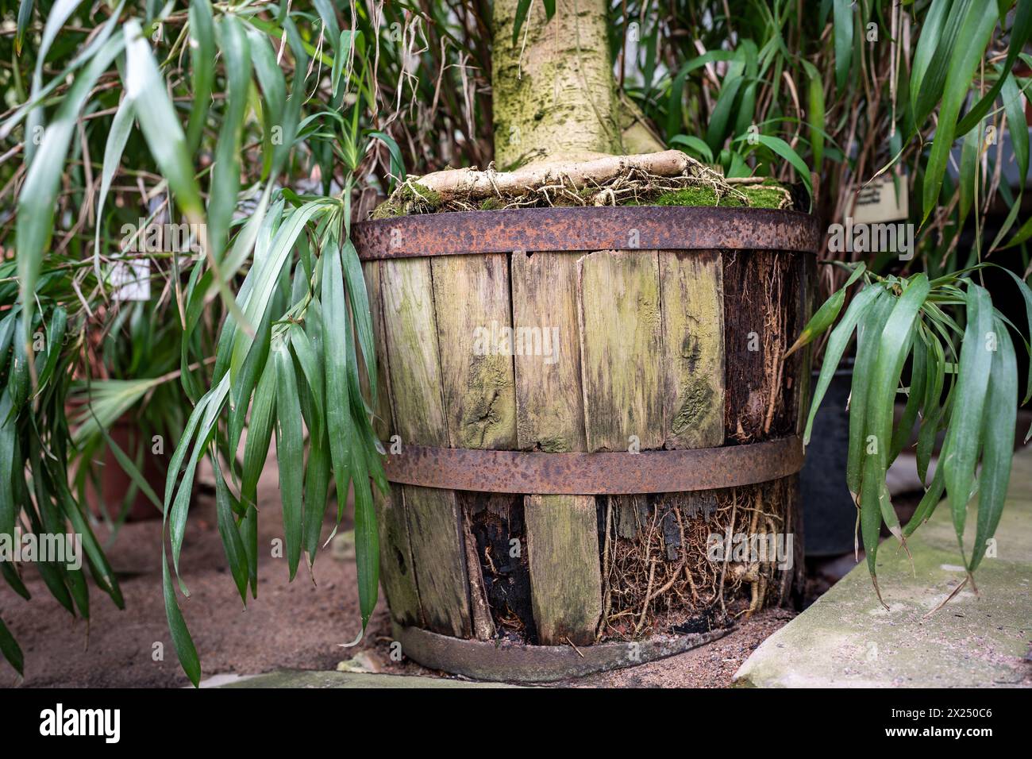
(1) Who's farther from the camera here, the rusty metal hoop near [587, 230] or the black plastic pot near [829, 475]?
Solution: black plastic pot
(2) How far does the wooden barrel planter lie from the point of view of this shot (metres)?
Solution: 1.41
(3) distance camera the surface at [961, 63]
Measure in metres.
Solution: 1.18
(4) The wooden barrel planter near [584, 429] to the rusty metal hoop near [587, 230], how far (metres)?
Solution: 0.24
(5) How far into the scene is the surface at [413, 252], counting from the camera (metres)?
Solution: 1.43
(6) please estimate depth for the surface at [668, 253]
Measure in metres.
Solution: 1.40
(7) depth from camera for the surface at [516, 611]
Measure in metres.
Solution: 1.48
